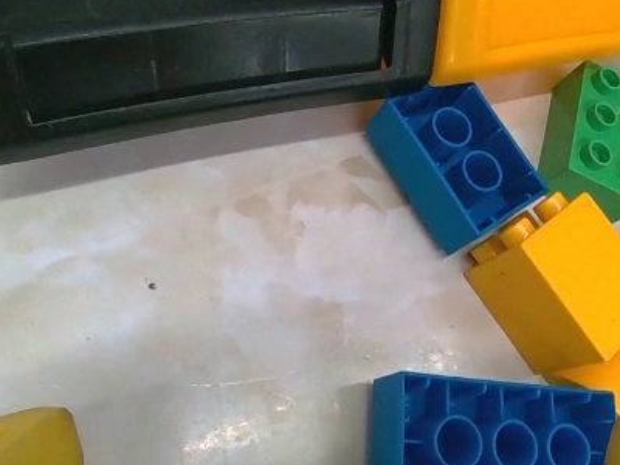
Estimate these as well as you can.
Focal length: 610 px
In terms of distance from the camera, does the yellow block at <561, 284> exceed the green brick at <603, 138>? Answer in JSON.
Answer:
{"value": false}
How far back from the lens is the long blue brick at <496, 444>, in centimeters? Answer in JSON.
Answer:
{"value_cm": 15.6}
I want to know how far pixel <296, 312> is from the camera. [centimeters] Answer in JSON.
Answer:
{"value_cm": 17.1}
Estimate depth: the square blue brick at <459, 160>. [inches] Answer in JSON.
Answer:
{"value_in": 7.1}
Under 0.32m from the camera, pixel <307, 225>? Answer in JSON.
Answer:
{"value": true}
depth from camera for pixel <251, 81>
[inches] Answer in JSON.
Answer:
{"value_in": 6.1}
